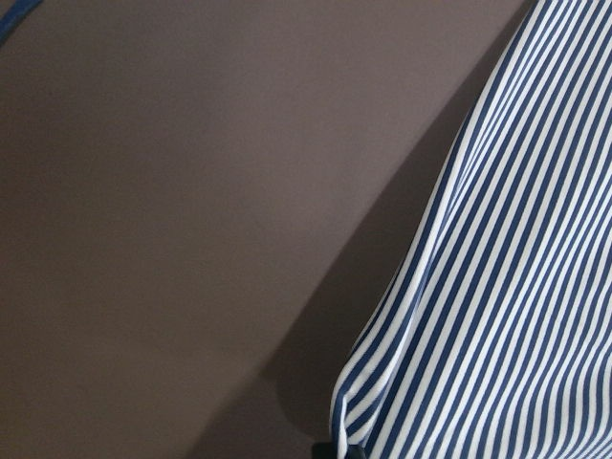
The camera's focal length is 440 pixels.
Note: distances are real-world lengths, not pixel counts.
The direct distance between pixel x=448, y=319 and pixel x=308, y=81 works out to 136 millimetres.
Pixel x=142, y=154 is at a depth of 213 millimetres.
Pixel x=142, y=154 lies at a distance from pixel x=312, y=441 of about 157 millimetres.
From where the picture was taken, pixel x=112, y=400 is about 199 millimetres away.
